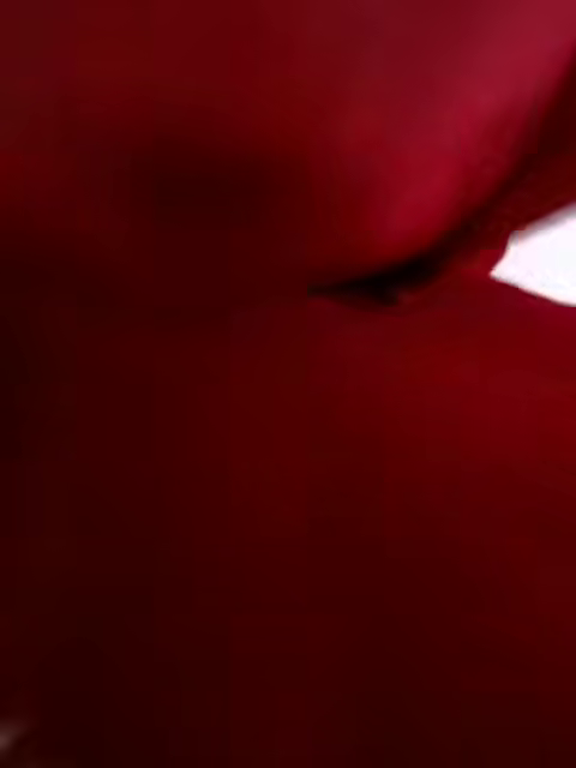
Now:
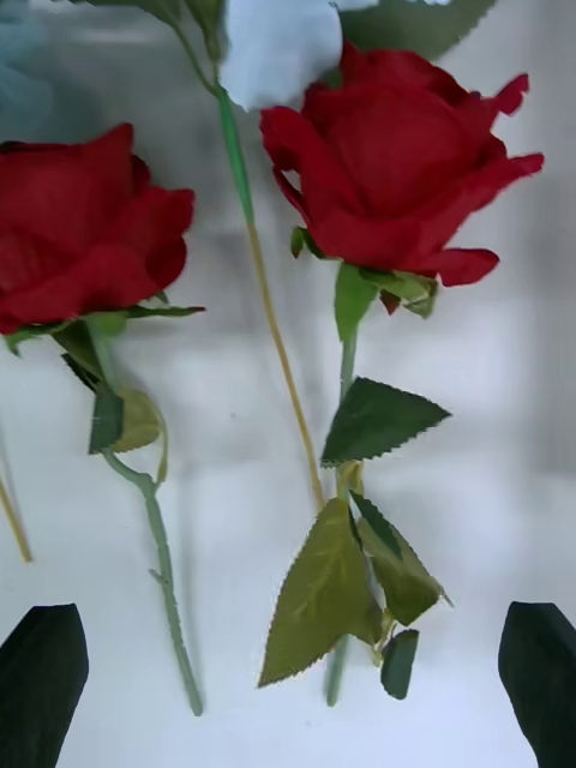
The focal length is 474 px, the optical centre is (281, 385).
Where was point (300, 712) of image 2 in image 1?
out of view
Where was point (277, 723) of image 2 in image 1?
out of view
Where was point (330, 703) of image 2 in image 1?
out of view
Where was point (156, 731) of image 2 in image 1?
out of view
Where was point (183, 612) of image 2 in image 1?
out of view
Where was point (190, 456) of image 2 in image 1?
out of view
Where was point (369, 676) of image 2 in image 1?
out of view
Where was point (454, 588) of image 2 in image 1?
out of view
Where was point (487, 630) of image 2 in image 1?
out of view
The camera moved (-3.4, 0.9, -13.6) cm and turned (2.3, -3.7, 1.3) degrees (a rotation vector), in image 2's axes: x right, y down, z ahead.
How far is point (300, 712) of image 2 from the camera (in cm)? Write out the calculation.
Match in image 1: out of view, so can't triangulate
Depth ~ 27.9 cm
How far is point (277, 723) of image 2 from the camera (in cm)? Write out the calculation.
Match in image 1: out of view, so can't triangulate
Depth ~ 28.2 cm
